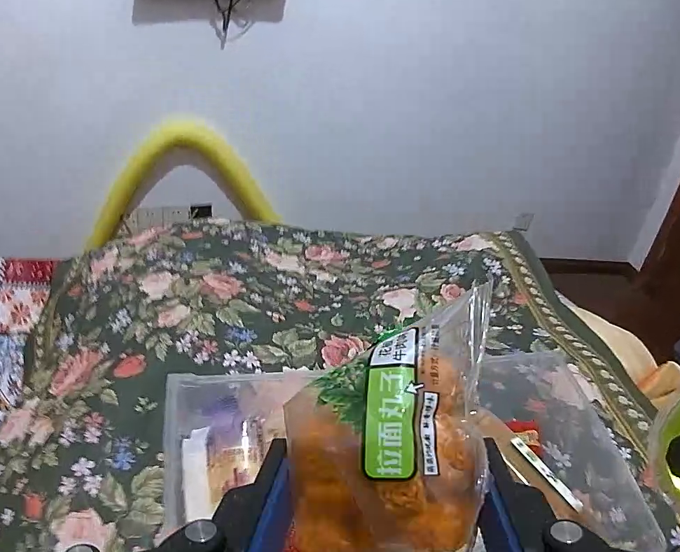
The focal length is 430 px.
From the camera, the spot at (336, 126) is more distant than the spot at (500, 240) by 66.0 centimeters.
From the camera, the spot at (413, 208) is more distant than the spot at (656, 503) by 122.3 centimeters.
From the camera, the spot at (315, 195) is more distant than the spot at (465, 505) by 125.8 centimeters.
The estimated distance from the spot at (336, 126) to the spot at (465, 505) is 125.2 centimeters.
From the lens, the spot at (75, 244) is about 118.0 centimeters away.
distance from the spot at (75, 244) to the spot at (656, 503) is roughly 147.0 centimeters
